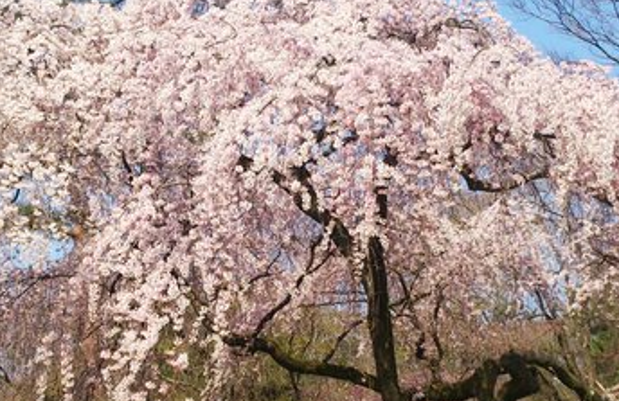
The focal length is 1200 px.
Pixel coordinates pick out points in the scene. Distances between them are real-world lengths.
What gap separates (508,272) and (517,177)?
2066 millimetres

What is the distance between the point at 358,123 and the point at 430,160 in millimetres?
774

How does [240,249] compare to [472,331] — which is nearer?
[240,249]

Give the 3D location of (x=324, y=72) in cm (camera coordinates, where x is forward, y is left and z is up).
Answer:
(1057, -13, 112)

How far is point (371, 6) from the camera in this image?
11650 millimetres

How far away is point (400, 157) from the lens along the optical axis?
10.4m

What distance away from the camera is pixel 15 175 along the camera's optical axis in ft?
34.8

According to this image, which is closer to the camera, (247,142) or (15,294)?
(247,142)

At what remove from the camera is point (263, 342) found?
36.8 ft

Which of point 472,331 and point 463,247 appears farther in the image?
point 472,331

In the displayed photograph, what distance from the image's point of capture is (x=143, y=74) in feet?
37.7

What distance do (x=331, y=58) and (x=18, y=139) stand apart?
10.0 ft

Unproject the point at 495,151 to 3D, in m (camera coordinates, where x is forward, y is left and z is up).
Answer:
(10.97, -1.69, 0.44)

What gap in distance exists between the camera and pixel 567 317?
14207 mm

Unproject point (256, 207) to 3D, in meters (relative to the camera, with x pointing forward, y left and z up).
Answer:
(11.22, 0.50, -0.07)

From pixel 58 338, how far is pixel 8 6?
3504 millimetres

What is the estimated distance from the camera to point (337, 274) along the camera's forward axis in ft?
45.7

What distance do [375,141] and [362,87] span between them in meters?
0.52

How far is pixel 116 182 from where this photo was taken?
463 inches

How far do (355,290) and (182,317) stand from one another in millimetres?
2422

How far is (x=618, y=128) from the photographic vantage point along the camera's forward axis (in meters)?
10.8
